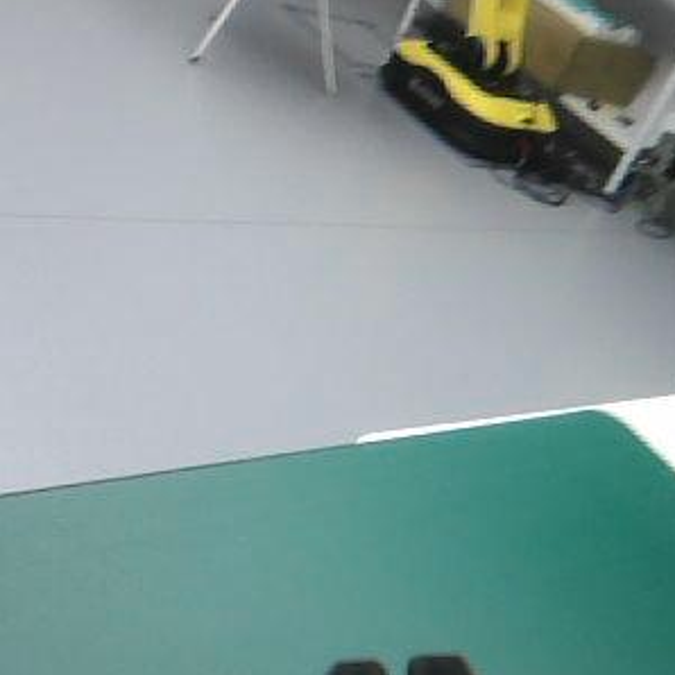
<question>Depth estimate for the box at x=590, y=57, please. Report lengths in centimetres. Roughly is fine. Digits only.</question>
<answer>473</answer>
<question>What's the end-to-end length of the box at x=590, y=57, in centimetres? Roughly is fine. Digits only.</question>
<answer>61</answer>
